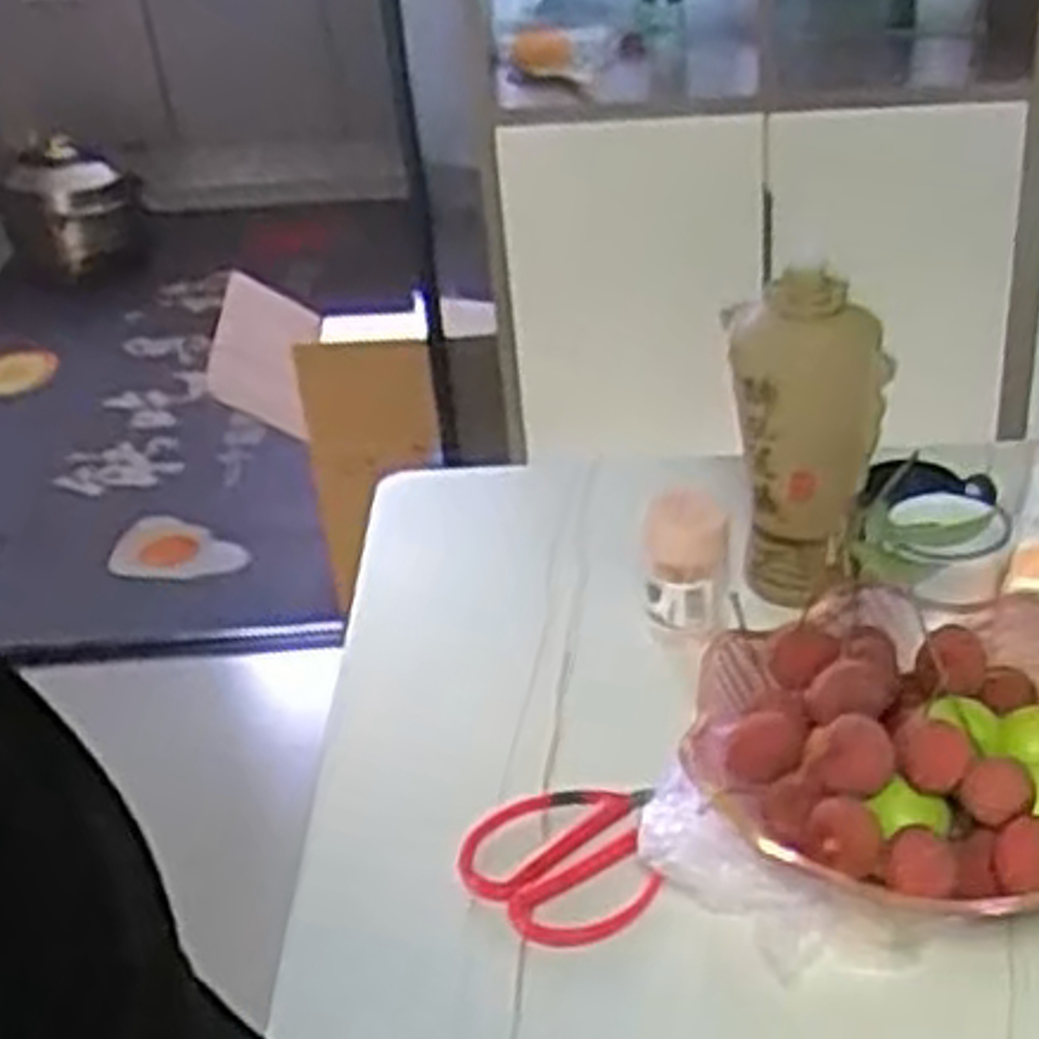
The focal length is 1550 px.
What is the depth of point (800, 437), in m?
0.845
